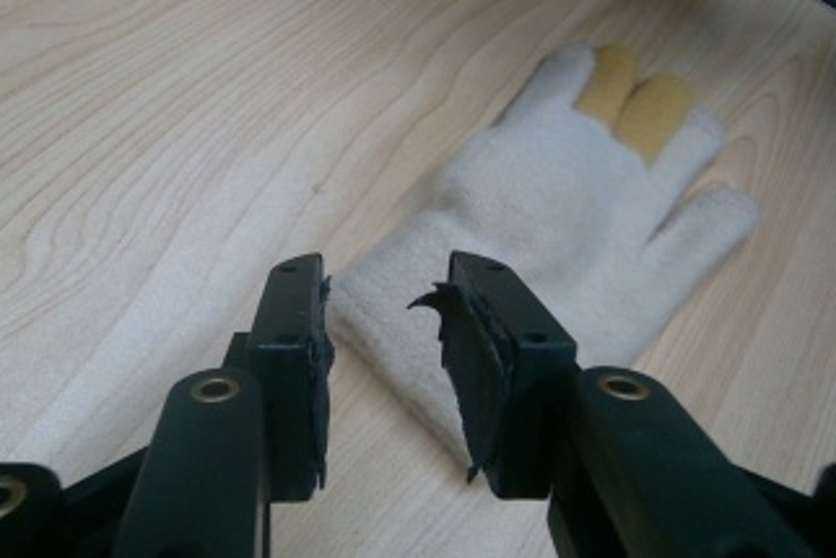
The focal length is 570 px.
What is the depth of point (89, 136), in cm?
18.9
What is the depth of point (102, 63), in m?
0.203
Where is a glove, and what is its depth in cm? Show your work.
Position in the image: (551, 198)
Edge pixels: (454, 154), (643, 343)
Size in the image = sqrt((643 - 454)^2 + (343 - 154)^2) = 267 px
Real size: about 9.1 cm
Distance from the camera = focal length * real size / size in the image = 570 * 9.1 / 267 = 19.4 cm
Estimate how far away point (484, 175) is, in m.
0.178
